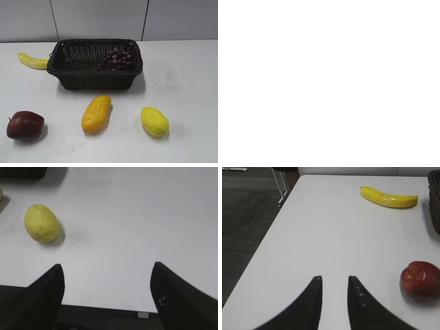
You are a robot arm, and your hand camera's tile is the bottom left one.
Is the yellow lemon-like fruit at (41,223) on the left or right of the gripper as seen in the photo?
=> Left.
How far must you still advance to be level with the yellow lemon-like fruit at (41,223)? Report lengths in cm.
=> 20.4 cm.
